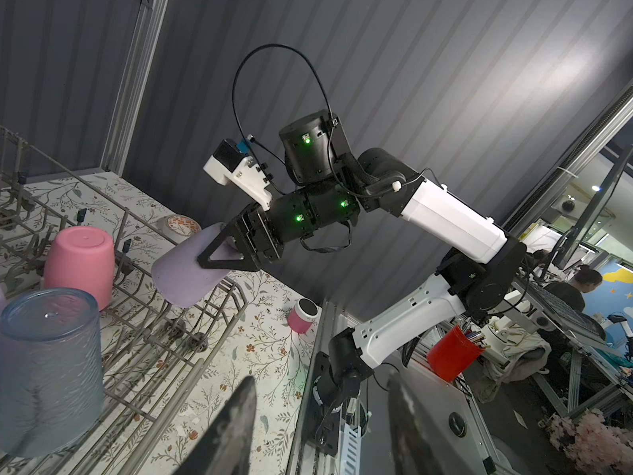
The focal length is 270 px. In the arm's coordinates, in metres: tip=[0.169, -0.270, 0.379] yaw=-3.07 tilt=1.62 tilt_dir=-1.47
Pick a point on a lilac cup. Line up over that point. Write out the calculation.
Lilac cup: pixel (183, 274)
Where the gripper would land: below the picture
Gap right in the picture ≈ -0.106 m
Gap up in the picture ≈ 0.235 m
Picture right, in the arm's axes = (cos(yaw), sin(yaw)) = (cos(-3.07), sin(-3.07)) = (-0.997, -0.072)
Picture up, in the arm's axes = (-sin(yaw), cos(yaw)) = (0.072, -0.997)
Move = gap right · picture right + gap up · picture up = -0.106 · (-0.997, -0.072) + 0.235 · (0.072, -0.997) = (0.123, -0.227) m
Target = tip + move = (0.169, -0.270) + (0.123, -0.227) = (0.292, -0.497) m
Distance to move = √(0.123² + (-0.227)²) = 0.258 m
Lined up before moving (within 0.02 m)? 0.258 ≥ 0.02, so no
